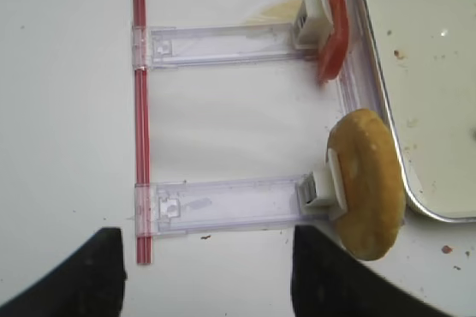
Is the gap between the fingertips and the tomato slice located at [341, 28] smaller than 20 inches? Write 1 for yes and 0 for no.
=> 1
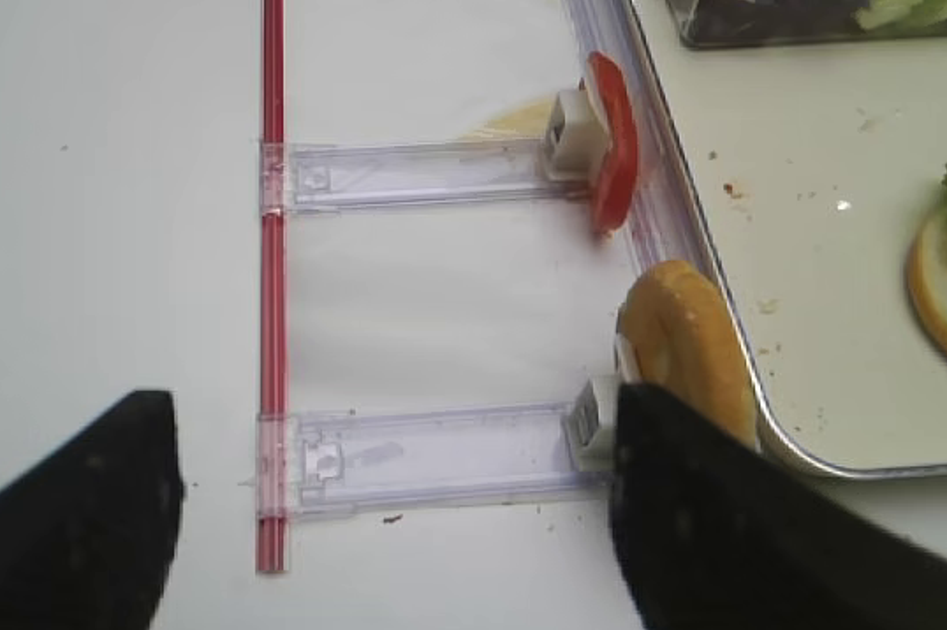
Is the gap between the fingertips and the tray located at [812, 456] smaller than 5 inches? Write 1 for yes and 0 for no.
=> 0
